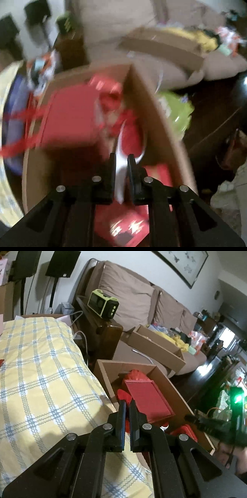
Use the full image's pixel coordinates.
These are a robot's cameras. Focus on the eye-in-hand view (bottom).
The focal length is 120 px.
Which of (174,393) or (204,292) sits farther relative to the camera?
(204,292)

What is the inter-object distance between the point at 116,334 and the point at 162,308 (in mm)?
961

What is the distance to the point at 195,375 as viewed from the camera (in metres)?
1.894

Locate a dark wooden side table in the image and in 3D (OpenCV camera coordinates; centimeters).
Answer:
[101, 334], at (-7.2, -13.2, 37.1)

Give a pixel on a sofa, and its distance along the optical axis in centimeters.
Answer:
(138, 300), 78.7 centimeters

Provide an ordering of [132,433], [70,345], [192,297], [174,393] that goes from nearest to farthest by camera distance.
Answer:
[132,433] < [70,345] < [174,393] < [192,297]

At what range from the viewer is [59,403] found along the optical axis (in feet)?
0.364

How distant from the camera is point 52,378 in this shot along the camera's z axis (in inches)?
5.03

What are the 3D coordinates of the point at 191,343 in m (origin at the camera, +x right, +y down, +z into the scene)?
(0.766, -0.354, 1.144)

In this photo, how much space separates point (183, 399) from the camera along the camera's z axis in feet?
1.124

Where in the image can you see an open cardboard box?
(174, 395)

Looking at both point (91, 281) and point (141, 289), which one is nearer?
point (91, 281)

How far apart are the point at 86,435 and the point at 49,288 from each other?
102.7 centimetres

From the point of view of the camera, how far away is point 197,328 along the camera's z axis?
6.500 feet

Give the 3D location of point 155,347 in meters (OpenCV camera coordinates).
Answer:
(0.178, -0.153, 0.630)

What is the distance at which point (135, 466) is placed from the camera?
8.7 cm

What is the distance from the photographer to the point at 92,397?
0.443 ft

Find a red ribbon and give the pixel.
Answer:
(124, 397)

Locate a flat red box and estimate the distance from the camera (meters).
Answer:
(146, 399), 0.259 meters

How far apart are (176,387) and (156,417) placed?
1.279 metres

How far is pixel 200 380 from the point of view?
1.839 metres

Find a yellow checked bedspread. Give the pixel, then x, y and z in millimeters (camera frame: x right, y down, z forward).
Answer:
[33,372], at (-118, -2, 121)

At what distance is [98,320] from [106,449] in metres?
0.404
